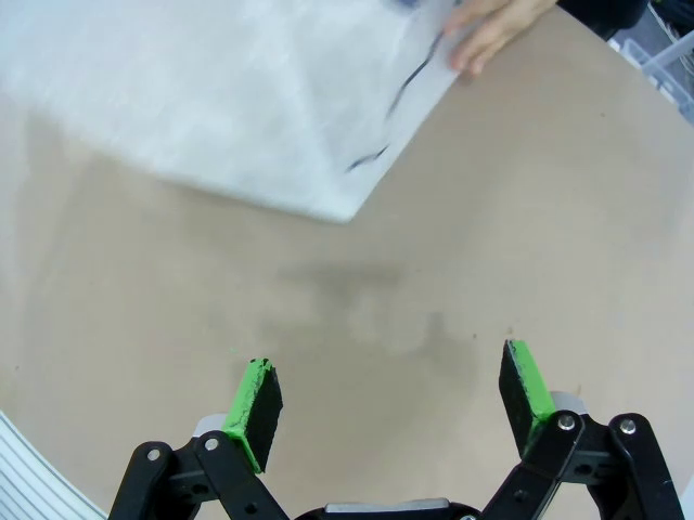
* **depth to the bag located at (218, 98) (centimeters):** 25.2
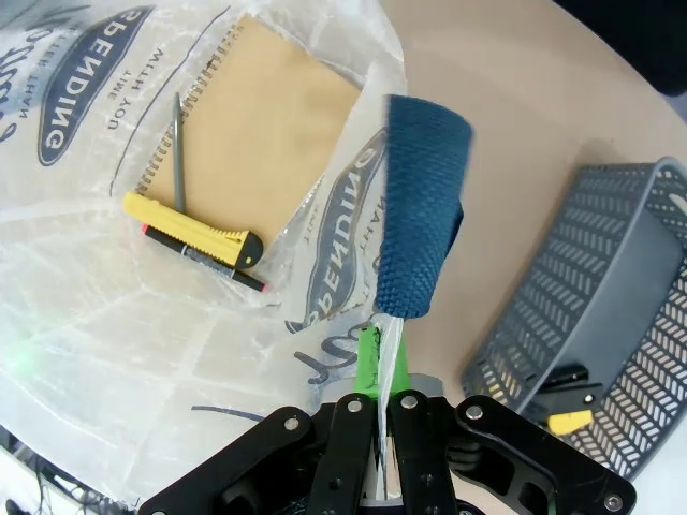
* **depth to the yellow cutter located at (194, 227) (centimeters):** 32.0
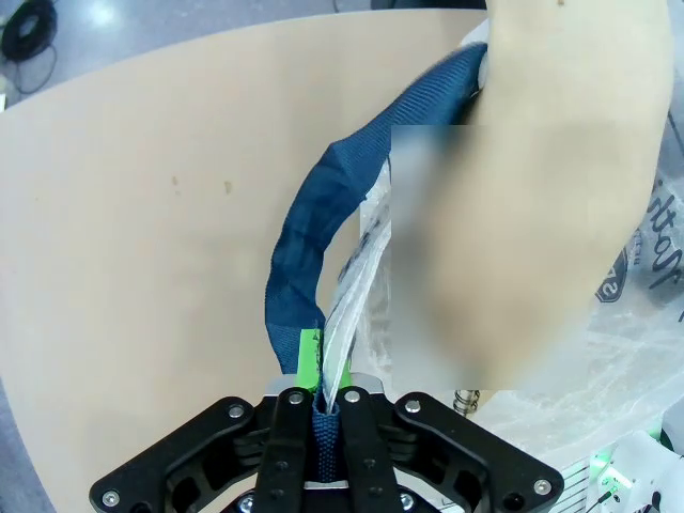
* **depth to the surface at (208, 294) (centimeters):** 38.2
